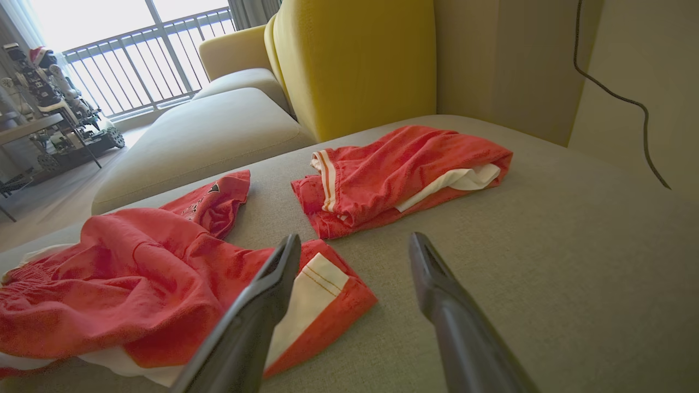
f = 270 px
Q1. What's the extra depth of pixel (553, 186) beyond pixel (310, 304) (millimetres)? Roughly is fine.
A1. 77

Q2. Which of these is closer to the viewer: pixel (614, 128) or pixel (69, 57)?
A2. pixel (614, 128)

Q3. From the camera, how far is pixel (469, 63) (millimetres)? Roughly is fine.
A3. 514

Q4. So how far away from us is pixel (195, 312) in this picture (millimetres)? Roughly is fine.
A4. 168

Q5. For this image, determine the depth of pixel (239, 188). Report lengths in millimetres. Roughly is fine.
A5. 323

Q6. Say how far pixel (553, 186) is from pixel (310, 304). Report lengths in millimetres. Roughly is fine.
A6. 240

